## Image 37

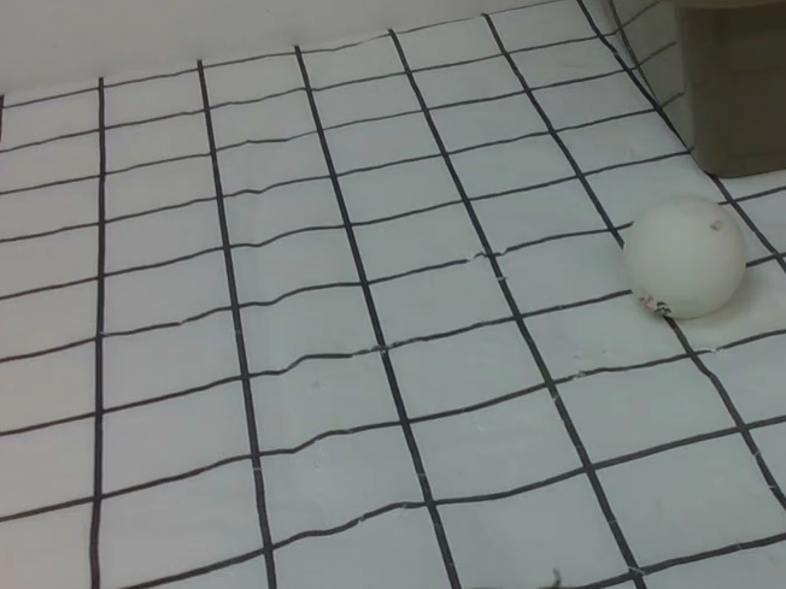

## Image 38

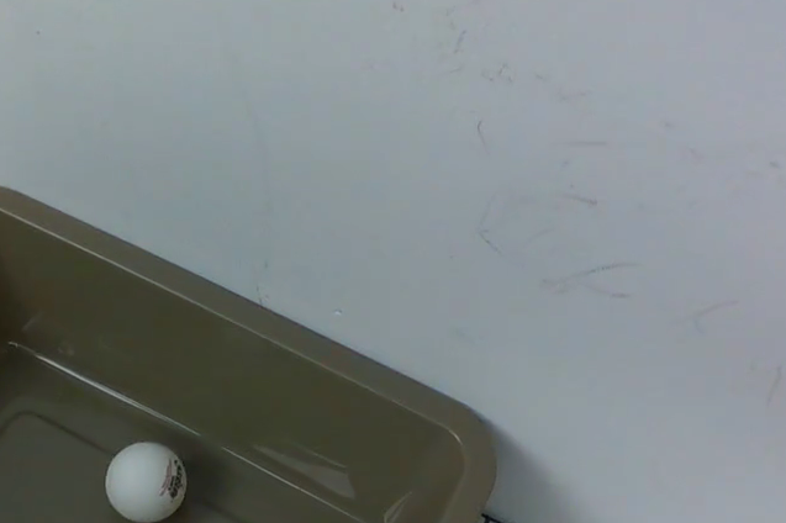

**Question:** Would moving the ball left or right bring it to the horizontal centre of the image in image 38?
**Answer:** Right.

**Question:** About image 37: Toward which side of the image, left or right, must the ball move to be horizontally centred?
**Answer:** Left.

